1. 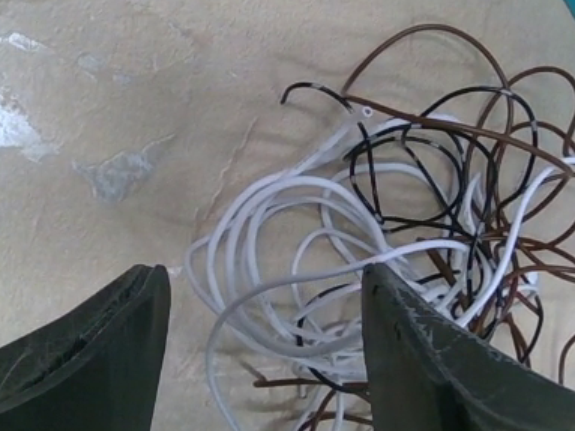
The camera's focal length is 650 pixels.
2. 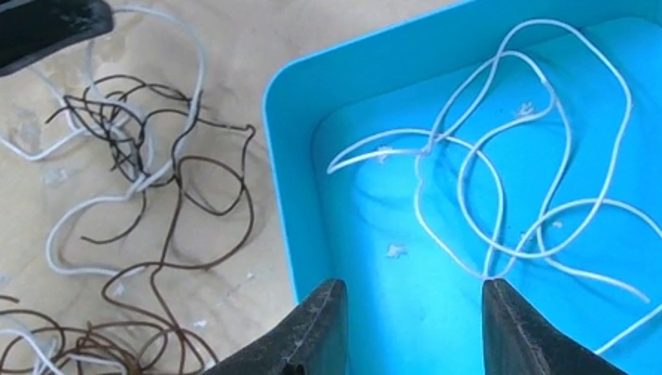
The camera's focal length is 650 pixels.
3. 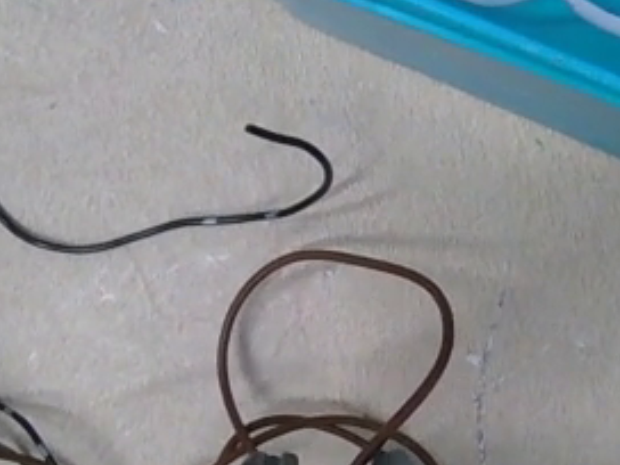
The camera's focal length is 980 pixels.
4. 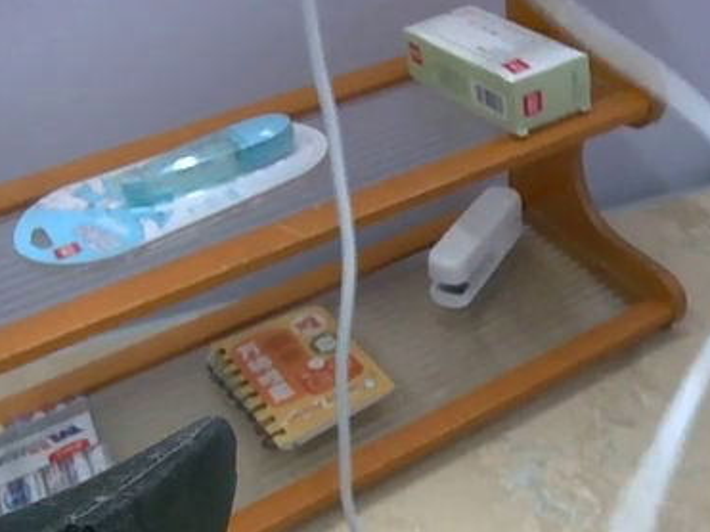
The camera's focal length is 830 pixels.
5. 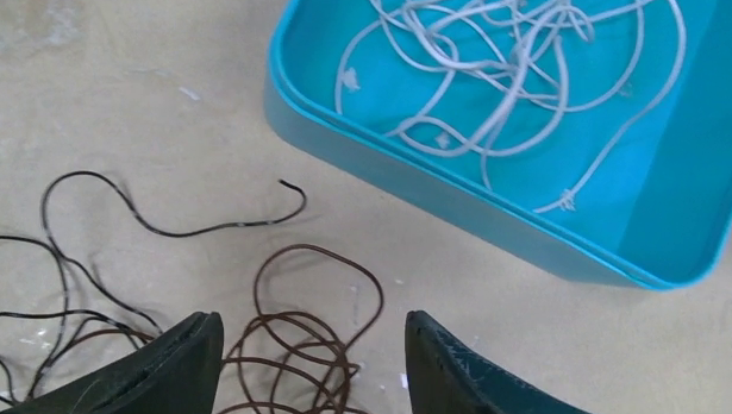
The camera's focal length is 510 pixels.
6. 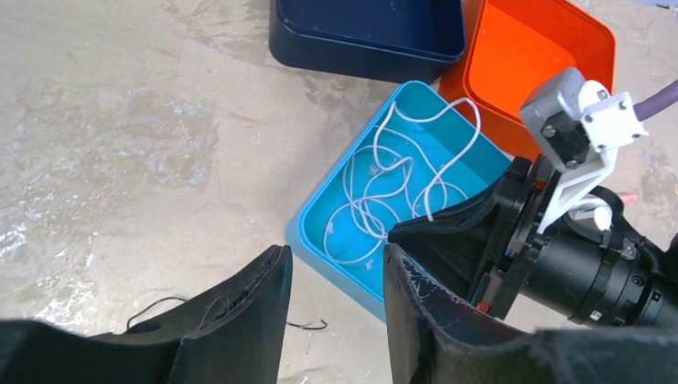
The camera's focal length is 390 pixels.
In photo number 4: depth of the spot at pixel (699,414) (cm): 48.7
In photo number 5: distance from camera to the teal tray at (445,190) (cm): 19.4
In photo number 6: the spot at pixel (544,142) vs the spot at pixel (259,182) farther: spot at pixel (259,182)
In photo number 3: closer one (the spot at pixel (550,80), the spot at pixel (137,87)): spot at pixel (550,80)
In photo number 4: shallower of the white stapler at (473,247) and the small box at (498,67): small box
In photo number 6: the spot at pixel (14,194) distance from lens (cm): 29.2
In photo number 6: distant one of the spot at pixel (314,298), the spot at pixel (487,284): spot at pixel (314,298)
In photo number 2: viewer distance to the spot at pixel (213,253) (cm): 35.0
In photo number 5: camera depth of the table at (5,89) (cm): 19.9
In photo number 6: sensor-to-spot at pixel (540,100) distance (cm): 17.8
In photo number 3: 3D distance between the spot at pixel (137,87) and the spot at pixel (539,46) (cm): 9.2
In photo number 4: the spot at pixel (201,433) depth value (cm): 13.6
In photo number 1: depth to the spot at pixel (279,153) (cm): 20.8
